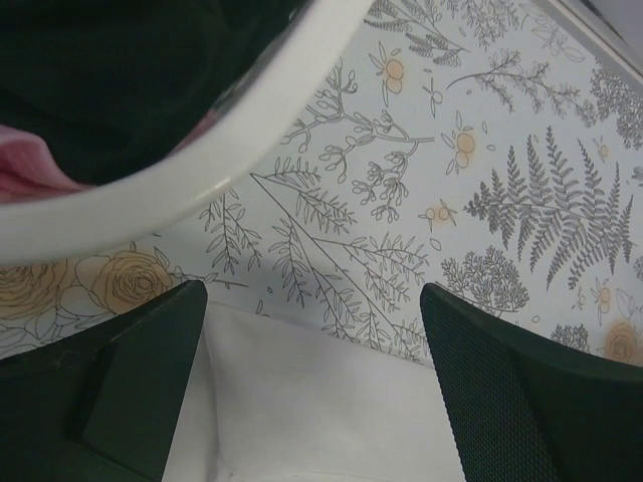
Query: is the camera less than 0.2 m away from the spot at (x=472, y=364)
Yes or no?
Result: Yes
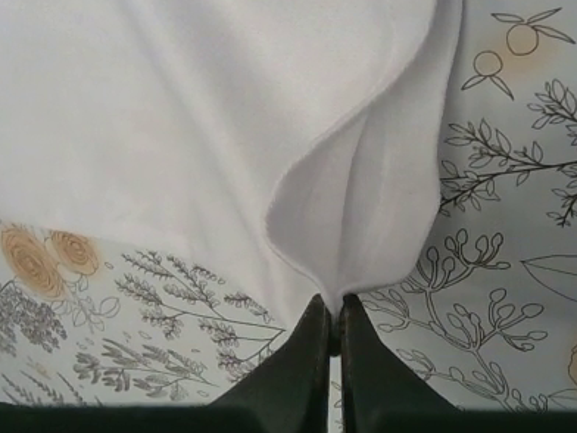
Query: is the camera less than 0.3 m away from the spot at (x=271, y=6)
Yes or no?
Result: Yes
